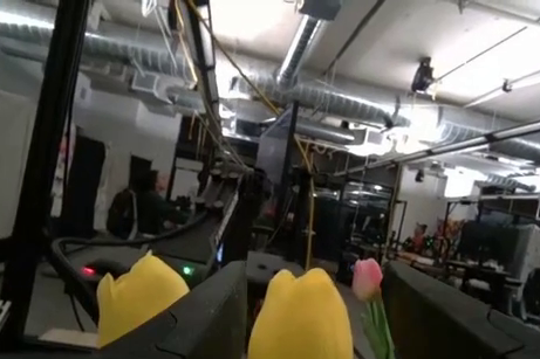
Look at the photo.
Q: By how much, and which way, is the yellow tulip @ (x=134, y=297) off to the side of the gripper?
A. left 5.5 centimetres B. right 5.5 centimetres
A: A. left 5.5 centimetres
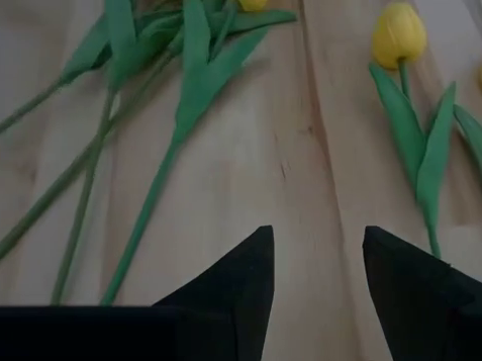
Q: By how much, and which way, is the leaf @ (x=407, y=134) off to the side of the gripper?
A. left 6.3 centimetres B. right 6.3 centimetres
A: B. right 6.3 centimetres
